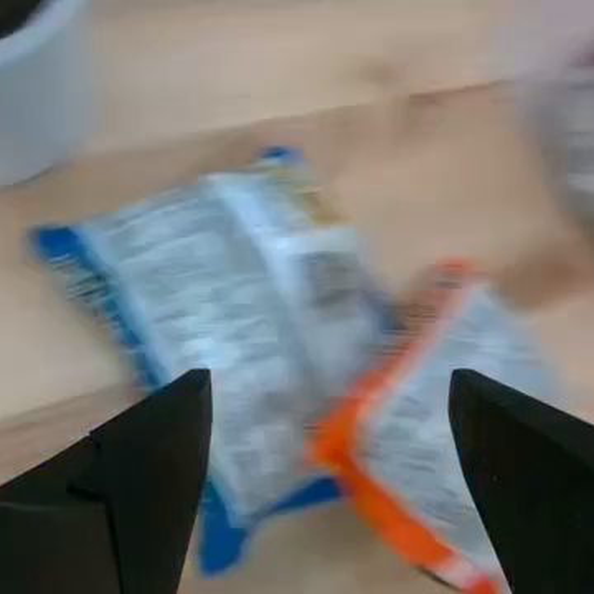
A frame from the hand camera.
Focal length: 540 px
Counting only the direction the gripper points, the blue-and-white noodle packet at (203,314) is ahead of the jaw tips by 77 mm.
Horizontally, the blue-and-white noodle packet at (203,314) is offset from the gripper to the left.
